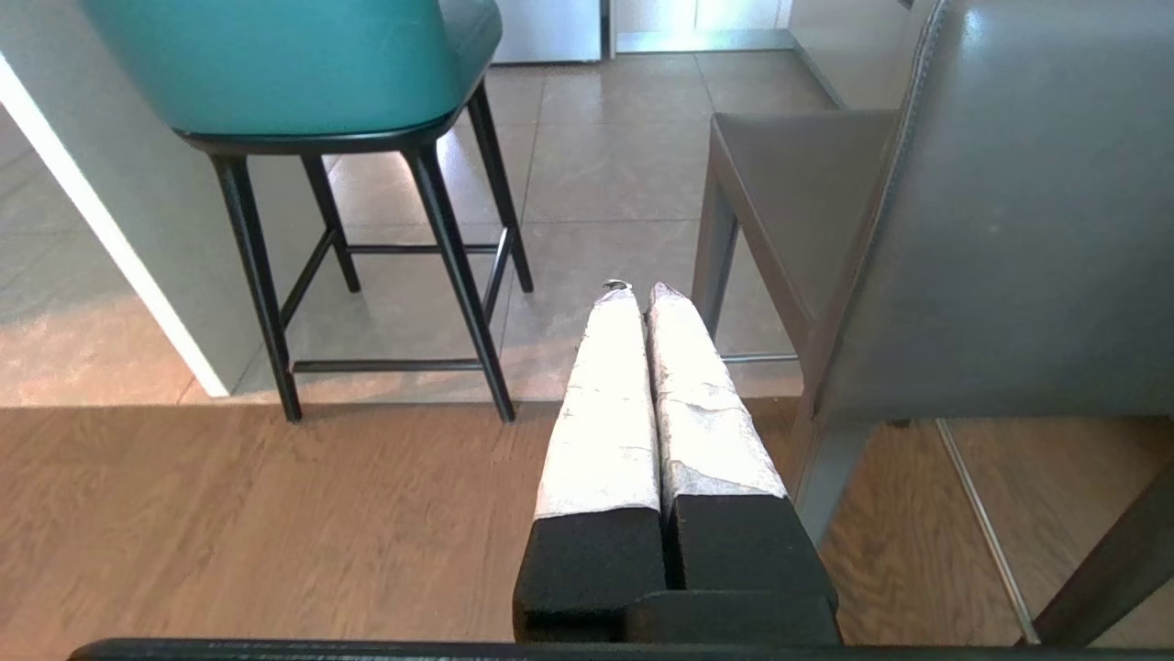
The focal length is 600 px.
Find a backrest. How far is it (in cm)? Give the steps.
Pixel: (271, 67)
Endpoints: (124, 67), (456, 67)
Size in the image = 456 − 124 = 332 px
Actual size ≈ 35.9 cm
Depth = focal length × actual size ÷ size in the image = 600 × 35.9 ÷ 332 = 64.9 cm
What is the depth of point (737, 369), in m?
1.178
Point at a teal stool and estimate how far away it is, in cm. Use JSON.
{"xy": [307, 79], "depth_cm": 64.8}
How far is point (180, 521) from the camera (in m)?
0.960
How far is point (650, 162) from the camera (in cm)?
179.6
